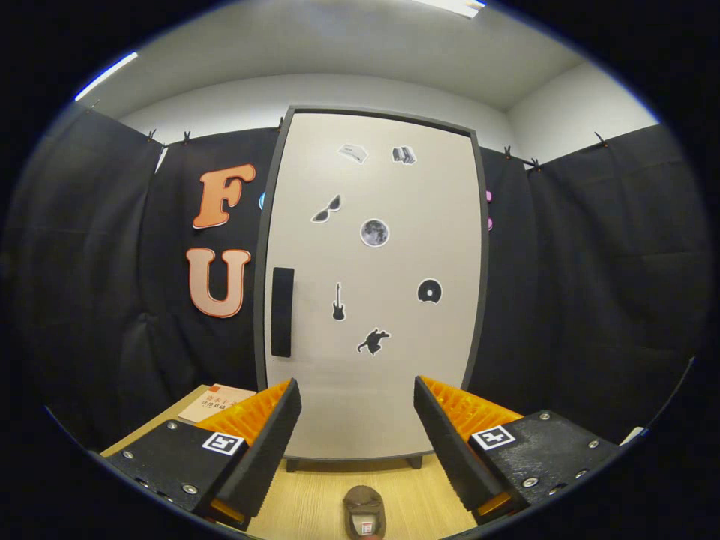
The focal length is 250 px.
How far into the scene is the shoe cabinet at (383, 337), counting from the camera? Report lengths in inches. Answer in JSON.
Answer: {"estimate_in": 14.1}
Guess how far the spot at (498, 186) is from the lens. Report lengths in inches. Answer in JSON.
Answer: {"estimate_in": 39.5}
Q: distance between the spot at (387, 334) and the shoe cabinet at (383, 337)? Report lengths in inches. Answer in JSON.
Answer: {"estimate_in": 0.3}
